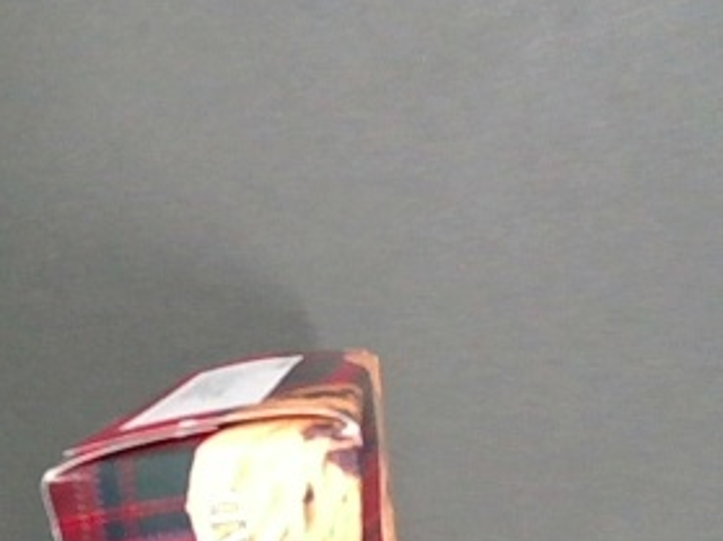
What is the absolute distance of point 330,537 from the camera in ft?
0.386

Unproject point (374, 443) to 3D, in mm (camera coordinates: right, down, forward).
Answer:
(2, 26, 147)

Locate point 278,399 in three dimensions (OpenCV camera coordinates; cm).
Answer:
(-1.1, 1.7, 12.9)

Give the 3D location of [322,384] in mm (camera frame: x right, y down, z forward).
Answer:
(-5, 16, 138)

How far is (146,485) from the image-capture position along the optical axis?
0.110 metres

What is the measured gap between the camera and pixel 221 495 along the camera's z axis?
111 mm

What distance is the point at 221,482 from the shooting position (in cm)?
11.1

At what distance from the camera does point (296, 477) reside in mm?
115

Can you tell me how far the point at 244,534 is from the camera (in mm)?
112

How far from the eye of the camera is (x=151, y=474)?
11.0 cm

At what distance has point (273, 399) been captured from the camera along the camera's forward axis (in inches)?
5.06

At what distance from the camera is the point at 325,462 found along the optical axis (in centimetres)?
11.7
